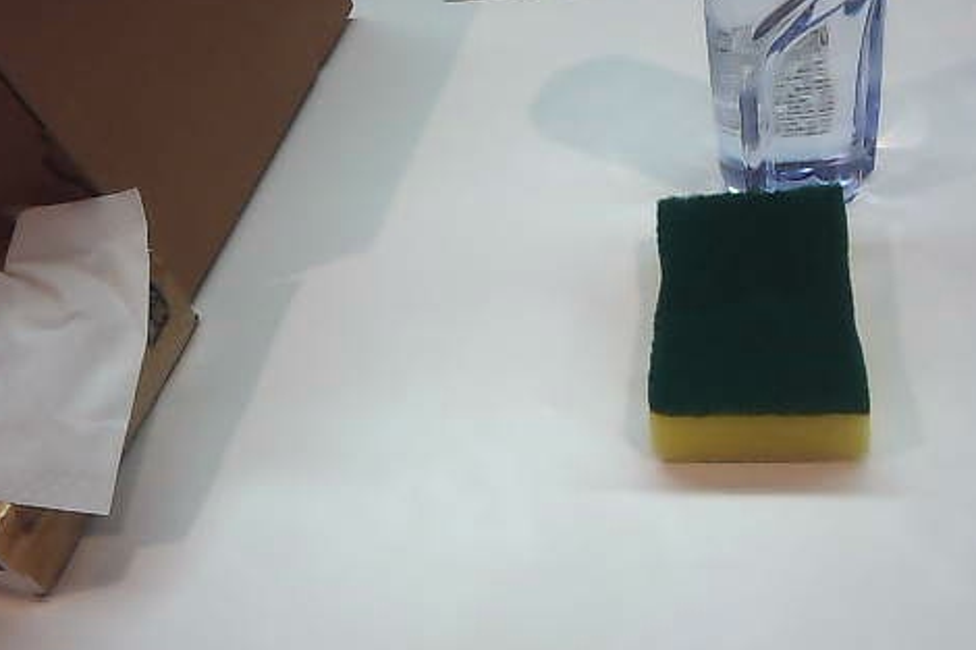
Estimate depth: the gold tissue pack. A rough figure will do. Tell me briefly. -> That's 34 cm.
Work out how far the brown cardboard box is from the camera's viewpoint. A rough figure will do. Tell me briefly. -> Maybe 39 cm.
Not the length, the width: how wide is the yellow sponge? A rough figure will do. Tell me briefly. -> Probably around 7 cm.
